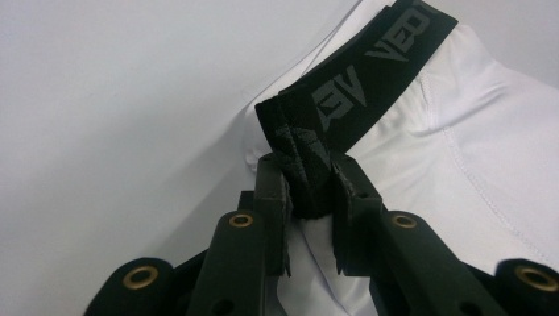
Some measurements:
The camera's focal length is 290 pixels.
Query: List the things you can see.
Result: White garment, black waistband with grey lettering, gripper jaws, pale surface
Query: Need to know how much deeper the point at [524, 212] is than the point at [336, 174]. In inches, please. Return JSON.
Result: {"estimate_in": 1.5}
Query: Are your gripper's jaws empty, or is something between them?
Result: Something is between them: they are closed around part of a dark fabric band.
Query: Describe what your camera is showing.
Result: A black gripper is pinching the black, grey-lettered waistband of a white garment lying on a pale surface.
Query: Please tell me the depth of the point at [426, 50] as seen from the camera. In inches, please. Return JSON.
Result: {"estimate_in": 6.2}
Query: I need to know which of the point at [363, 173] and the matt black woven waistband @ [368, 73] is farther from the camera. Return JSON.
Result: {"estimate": "matt black woven waistband @ [368, 73]"}
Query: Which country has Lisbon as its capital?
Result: Portugal
